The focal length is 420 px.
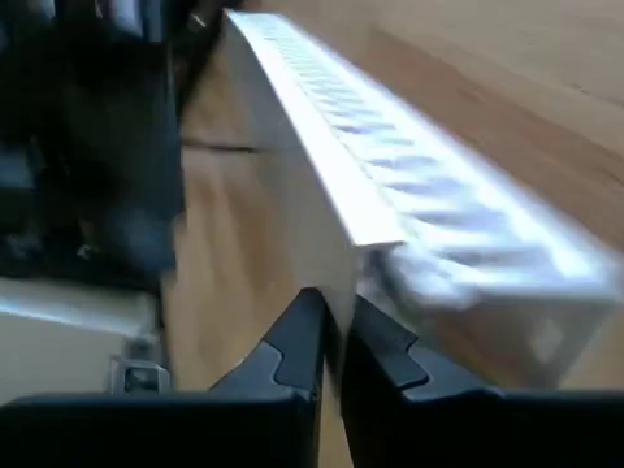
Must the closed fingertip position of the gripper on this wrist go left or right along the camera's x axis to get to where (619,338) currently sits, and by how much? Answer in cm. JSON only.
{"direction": "right", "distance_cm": 9.3}

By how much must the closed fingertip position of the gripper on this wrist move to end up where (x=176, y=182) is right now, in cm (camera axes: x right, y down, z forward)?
(-5.6, -3.8, 4.5)

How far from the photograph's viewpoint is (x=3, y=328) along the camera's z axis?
2.645 meters

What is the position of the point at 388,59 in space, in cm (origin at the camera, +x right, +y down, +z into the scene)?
(5.0, -11.6, 28.1)

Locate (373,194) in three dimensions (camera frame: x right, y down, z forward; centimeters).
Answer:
(1.3, -0.8, 9.0)

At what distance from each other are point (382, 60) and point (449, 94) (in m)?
0.074

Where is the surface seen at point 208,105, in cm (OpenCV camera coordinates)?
(-14.0, -17.3, 56.3)

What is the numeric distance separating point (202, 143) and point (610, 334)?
48.5cm

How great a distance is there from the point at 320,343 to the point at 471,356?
0.394 feet

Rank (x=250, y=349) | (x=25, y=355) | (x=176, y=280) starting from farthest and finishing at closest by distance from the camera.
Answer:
(x=25, y=355) > (x=176, y=280) > (x=250, y=349)

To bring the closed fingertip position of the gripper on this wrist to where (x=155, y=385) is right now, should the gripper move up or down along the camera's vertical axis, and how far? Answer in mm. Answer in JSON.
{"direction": "down", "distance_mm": 119}

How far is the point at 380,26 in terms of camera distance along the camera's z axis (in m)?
0.300

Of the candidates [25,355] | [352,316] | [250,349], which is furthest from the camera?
[25,355]

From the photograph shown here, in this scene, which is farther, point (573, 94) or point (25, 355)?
point (25, 355)

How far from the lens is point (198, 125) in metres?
0.575

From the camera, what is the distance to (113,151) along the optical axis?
155 mm

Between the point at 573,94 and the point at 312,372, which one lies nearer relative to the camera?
the point at 312,372

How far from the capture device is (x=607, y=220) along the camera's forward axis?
152mm

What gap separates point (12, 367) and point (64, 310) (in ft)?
1.551

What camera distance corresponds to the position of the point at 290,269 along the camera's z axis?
0.296m

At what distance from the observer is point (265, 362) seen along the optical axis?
65mm

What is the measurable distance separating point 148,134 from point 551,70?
170 mm

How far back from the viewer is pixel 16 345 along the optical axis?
2.692 meters

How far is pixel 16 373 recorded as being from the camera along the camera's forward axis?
2712mm

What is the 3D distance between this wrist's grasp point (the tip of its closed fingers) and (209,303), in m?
0.293

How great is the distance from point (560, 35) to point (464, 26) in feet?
0.196
